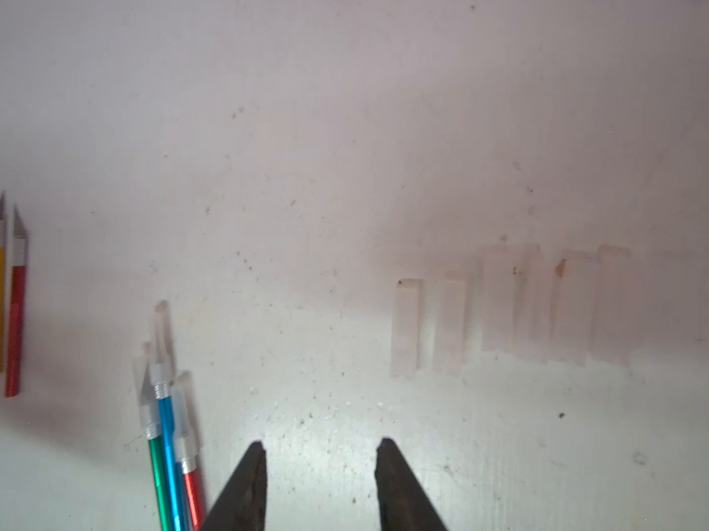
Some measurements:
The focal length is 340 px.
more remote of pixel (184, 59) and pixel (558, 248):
pixel (184, 59)
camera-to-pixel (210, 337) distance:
0.20 m
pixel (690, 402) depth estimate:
0.15 m
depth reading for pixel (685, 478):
0.15 m
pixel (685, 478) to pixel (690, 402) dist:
0.03 m
